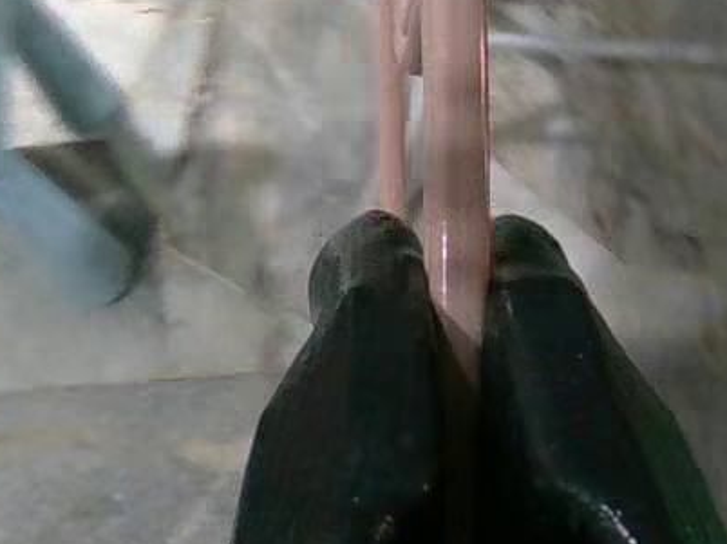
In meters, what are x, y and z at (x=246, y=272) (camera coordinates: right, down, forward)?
(-0.128, -0.001, 0.822)

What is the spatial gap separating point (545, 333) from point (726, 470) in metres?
0.764

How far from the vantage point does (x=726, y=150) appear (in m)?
0.837

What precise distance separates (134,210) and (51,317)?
0.486 ft

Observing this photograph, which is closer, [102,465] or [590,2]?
[102,465]

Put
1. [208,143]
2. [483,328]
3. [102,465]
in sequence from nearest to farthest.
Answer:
1. [483,328]
2. [102,465]
3. [208,143]

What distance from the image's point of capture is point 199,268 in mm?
828

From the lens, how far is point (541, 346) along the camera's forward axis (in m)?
0.066

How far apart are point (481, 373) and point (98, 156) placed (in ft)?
2.948

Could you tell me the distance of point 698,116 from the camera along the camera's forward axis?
85.6 centimetres

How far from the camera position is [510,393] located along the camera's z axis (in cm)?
6.4

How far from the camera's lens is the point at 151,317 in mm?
812

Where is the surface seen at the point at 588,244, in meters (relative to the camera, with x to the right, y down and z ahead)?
(0.250, -0.031, 0.804)

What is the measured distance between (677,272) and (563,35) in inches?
13.34

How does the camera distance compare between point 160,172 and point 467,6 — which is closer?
point 467,6

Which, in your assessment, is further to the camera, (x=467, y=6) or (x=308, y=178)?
(x=308, y=178)

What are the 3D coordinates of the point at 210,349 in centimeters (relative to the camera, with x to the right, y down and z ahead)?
(-16.1, 8.1, 79.1)

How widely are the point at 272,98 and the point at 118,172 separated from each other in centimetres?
20.7

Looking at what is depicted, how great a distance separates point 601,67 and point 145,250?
1.949ft

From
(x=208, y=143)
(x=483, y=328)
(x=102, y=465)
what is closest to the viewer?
(x=483, y=328)

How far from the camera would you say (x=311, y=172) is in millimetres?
861

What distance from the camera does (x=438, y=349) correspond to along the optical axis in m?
0.073

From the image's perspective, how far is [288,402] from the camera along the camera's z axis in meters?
0.066
